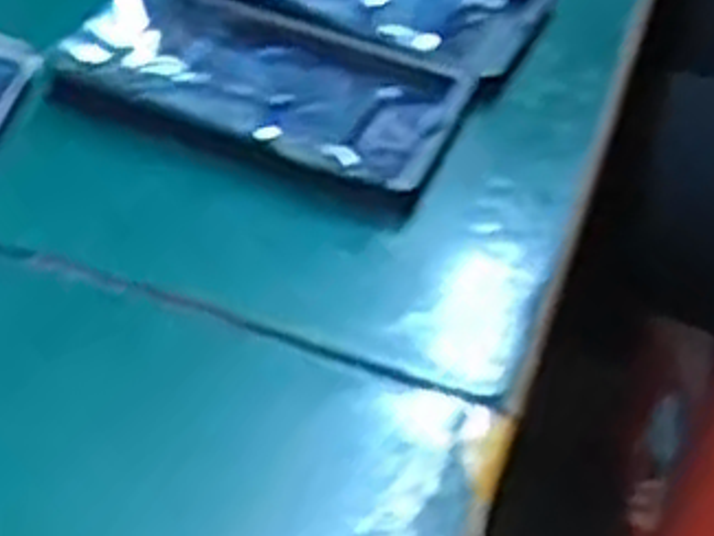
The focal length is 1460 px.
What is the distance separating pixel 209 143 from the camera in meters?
0.587

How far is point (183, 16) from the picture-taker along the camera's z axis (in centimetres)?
64.4

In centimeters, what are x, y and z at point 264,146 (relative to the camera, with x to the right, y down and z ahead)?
(-3.7, -4.9, 58.3)

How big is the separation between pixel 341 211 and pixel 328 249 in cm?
2.0

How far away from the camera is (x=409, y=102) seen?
616mm

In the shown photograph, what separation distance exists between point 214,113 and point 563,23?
184 millimetres

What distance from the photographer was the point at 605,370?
1.175 meters

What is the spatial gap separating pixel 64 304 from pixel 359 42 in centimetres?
19.9

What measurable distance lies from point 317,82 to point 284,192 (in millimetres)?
62

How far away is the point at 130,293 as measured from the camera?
1.705ft

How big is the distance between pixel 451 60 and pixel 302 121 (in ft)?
0.276

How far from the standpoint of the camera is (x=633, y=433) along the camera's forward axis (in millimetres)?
1186

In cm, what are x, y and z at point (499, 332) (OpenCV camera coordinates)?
(5.0, 2.2, 51.7)

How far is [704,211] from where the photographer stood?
90.8 cm

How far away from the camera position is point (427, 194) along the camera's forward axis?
58.3 cm

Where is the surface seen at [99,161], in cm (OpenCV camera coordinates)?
(-10.2, -4.2, 57.1)

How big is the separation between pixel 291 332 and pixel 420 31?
21.1 centimetres

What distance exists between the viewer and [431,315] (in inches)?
20.95
